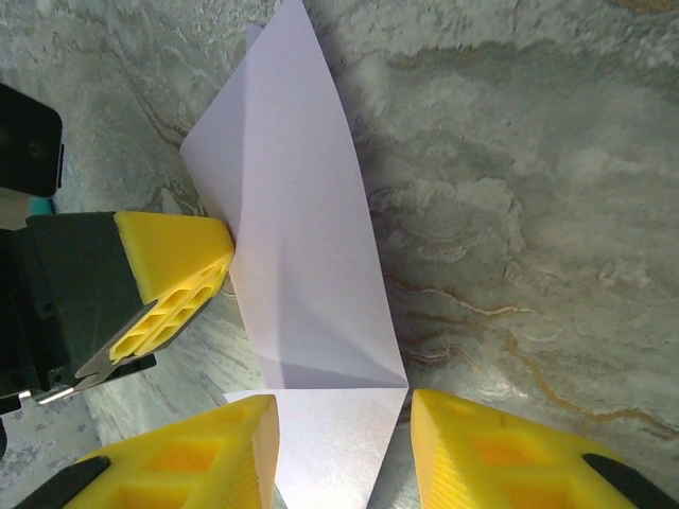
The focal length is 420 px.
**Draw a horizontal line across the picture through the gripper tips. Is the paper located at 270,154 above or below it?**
The paper located at 270,154 appears above the gripper tips in the picture.

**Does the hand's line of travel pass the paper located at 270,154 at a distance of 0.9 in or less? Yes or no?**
No.

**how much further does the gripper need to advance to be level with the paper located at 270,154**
6.8 cm or so.

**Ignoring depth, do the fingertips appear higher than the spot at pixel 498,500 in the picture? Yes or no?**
Yes.

